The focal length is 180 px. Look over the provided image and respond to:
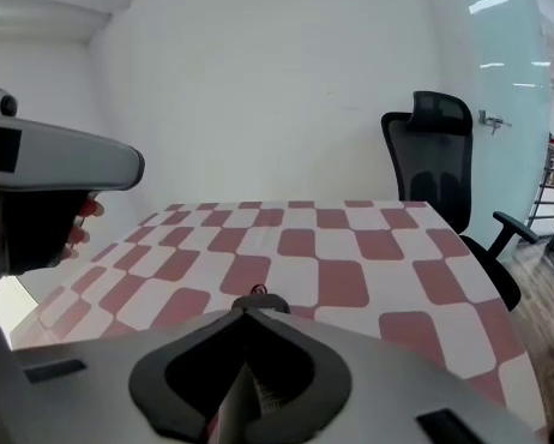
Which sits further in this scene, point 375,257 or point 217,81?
point 217,81

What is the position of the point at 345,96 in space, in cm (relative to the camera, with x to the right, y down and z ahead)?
(34.8, -59.0, 75.8)

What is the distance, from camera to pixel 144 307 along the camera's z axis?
0.208m

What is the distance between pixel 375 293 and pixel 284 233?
0.190 meters

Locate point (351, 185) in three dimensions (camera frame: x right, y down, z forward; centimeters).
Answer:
(41.2, -19.6, 97.1)

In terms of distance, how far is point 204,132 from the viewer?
906 mm

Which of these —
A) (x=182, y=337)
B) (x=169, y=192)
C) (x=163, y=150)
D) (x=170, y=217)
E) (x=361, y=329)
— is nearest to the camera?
(x=182, y=337)

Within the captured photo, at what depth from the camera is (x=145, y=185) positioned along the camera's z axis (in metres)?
1.122

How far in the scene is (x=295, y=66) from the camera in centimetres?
70.8

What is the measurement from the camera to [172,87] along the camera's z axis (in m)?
0.773

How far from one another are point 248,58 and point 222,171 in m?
0.626

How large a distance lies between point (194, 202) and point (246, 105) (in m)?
0.705

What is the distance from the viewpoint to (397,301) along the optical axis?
0.203 metres

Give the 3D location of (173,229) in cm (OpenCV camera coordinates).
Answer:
(-26.0, 2.1, 40.9)

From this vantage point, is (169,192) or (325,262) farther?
(169,192)

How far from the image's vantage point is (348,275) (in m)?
0.251

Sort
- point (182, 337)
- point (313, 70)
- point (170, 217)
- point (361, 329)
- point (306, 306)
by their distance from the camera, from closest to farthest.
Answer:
1. point (182, 337)
2. point (361, 329)
3. point (306, 306)
4. point (170, 217)
5. point (313, 70)

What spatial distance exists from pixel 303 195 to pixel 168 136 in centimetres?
90.4

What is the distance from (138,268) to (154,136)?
1048 mm

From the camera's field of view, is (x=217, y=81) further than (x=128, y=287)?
Yes

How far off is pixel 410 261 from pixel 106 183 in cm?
35.9

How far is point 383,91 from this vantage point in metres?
0.721

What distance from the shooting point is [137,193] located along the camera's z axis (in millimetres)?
1172
